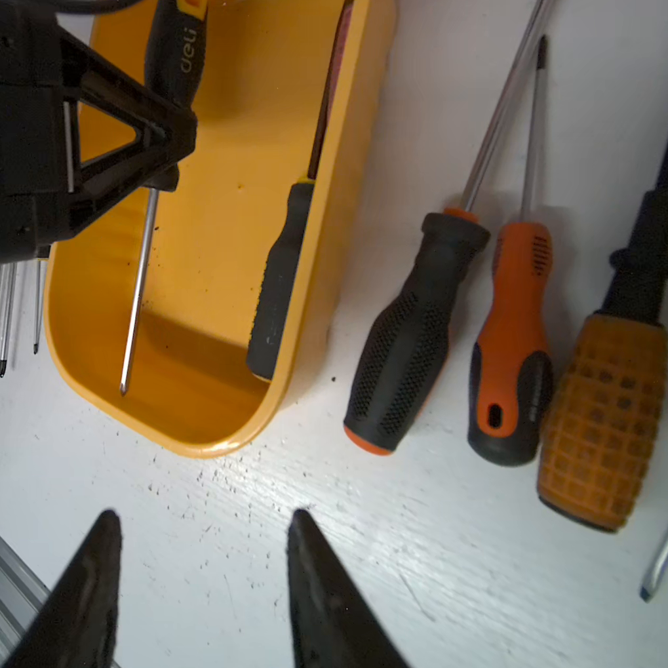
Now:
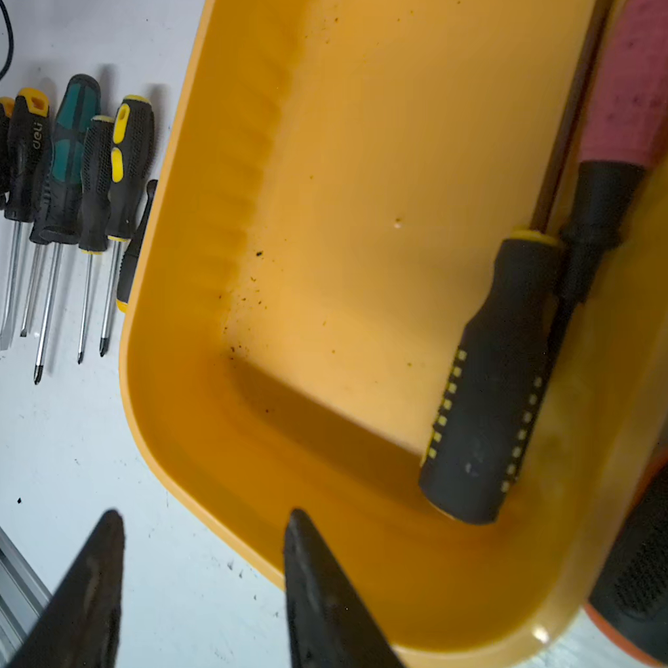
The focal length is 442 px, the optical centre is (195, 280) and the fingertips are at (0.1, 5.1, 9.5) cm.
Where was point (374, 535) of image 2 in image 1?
[230, 415]
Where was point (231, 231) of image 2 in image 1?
[133, 212]
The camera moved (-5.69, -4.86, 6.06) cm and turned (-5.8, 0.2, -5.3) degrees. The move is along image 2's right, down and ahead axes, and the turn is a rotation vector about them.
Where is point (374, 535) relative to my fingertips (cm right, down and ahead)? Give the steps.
In image 1: (230, 415)
Lens distortion: small
With the camera's turn undone = (230, 415) rotated by (5.8, -0.2, 5.3) degrees = (217, 370)
Shift in y = 370 - 535 = -165 px
Pixels from centre = 370 - 280 = 90 px
Depth = (focal length * move down - pixels from centre * move ahead) / shift = (442 * (-4.86) - 90 * 6.06) / (-165) = (-2148.12 - 545.4) / (-165) = -2693.52 / (-165) = 16.3 cm
Right of the camera ≈ 6.7 cm
Down from the camera ≈ 8.8 cm
Offset = (right, down, depth) - fingertips = (6.7, 8.8, 16.3) - (0.1, 5.1, 9.5) = (6.6, 3.7, 6.8) cm
Between the fingers? no
